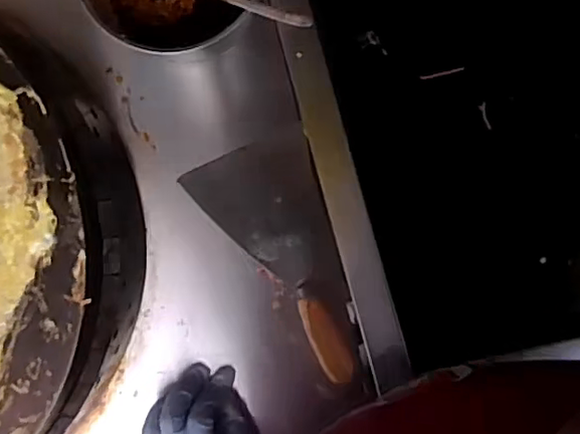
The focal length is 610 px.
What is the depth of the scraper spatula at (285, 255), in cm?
52.3
